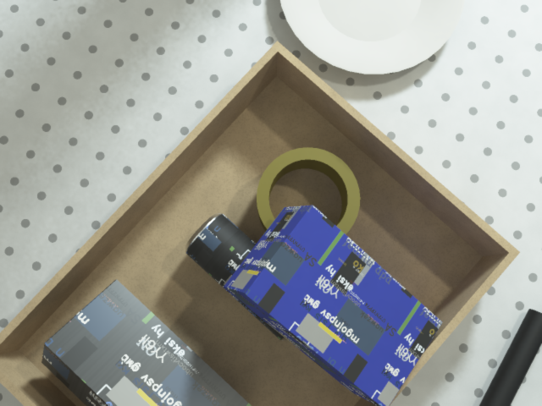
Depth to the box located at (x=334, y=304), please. about 0.533 m
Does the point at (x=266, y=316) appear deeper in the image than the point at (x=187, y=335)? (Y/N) N
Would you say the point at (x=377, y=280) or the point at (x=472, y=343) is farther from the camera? the point at (x=472, y=343)
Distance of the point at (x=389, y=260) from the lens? about 0.650 m
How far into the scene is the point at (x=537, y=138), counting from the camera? about 0.671 m
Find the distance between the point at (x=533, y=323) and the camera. about 0.622 m
